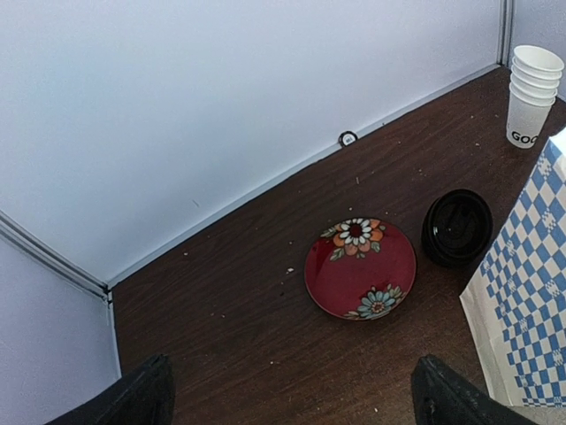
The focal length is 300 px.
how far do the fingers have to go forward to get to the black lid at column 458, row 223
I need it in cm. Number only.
24.7
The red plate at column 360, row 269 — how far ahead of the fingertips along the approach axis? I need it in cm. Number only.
28.2
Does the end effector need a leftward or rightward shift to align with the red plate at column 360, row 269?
right
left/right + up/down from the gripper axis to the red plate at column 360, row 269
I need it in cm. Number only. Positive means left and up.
(-9.4, -14.3)
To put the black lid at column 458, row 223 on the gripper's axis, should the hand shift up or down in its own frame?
down
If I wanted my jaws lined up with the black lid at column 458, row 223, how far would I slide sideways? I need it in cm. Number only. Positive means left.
-21.1
